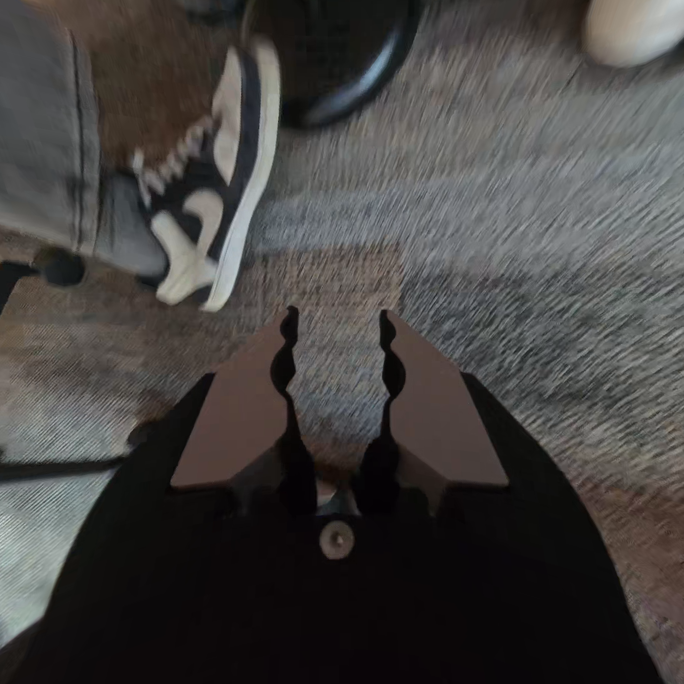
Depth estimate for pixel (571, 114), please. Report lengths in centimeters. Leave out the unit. 29
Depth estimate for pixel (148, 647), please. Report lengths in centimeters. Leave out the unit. 4
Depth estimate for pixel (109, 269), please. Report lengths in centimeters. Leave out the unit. 51
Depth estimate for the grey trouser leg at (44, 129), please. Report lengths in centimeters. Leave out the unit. 31
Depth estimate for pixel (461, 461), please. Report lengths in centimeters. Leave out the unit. 7
